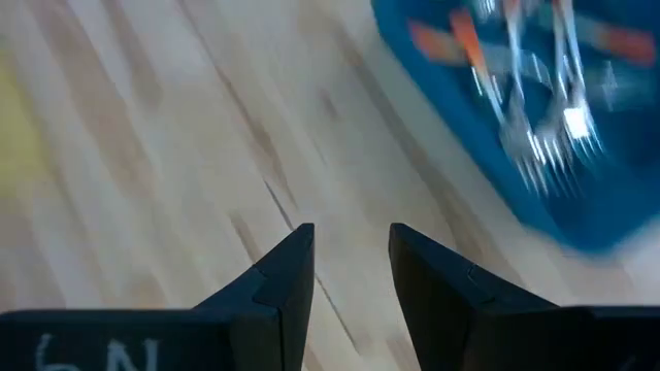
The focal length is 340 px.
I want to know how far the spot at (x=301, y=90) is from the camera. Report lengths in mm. 305mm
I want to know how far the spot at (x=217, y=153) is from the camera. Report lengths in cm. 30.9cm
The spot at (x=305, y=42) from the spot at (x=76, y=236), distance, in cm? 28.3cm
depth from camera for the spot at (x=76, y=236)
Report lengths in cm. 31.7cm
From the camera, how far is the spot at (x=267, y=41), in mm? 313mm
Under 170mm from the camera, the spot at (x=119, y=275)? no
